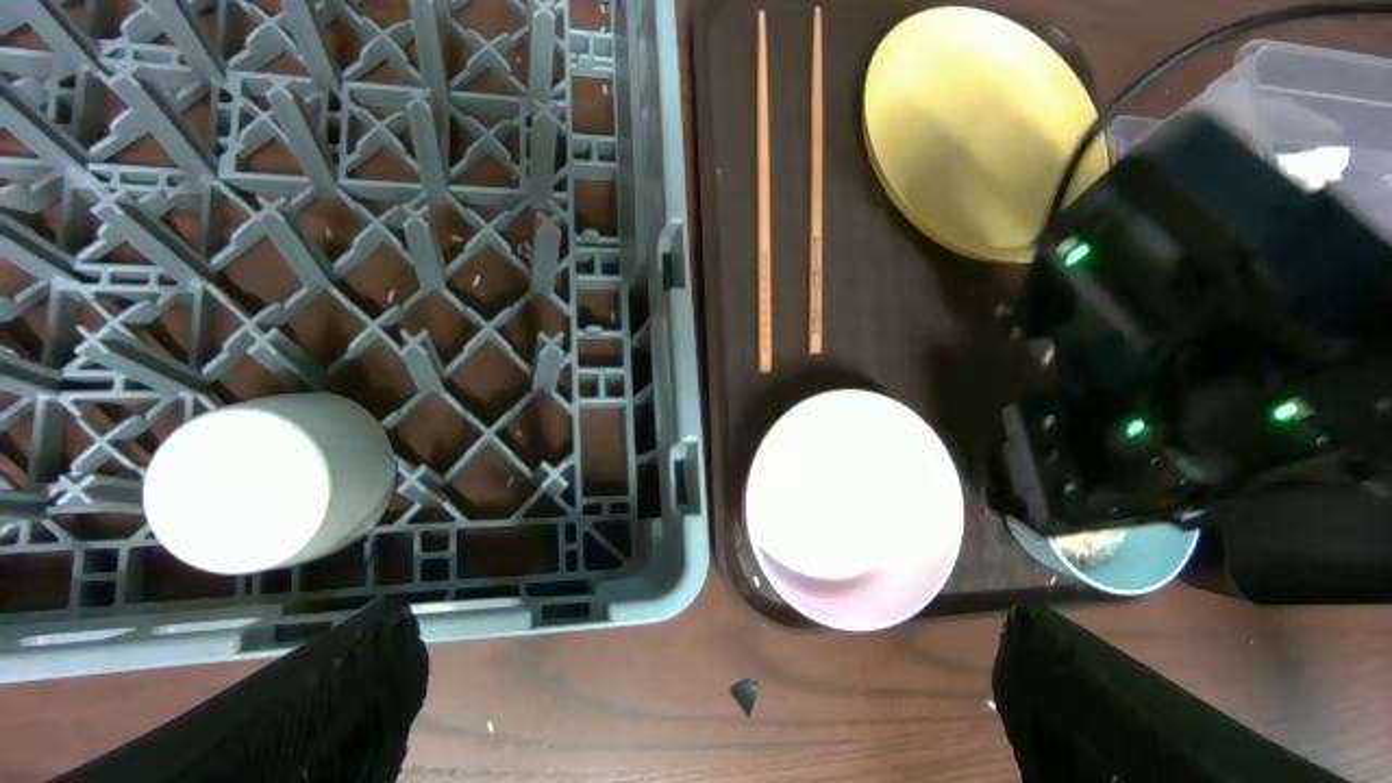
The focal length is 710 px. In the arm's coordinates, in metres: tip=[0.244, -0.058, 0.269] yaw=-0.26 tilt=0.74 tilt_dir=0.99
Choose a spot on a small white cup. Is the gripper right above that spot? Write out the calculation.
Small white cup: pixel (268, 483)
Spot straight below the gripper: (551, 583)
Gap right in the picture ≈ -0.102 m
Gap up in the picture ≈ 0.035 m
Picture right, in the arm's axes = (cos(yaw), sin(yaw)) = (cos(-0.26), sin(-0.26)) = (0.966, -0.257)
Picture up, in the arm's axes = (-sin(yaw), cos(yaw)) = (0.257, 0.966)
Move = gap right × picture right + gap up × picture up = -0.102 × (0.966, -0.257) + 0.035 × (0.257, 0.966) = (-0.090, 0.060) m
New position = tip + move = (0.244, -0.058) + (-0.090, 0.060) = (0.154, 0.002) m
Length of the move = √((-0.090)² + 0.060²) = 0.108 m
Lined up (within 0.02 m)? 0.108 ≥ 0.02, so no
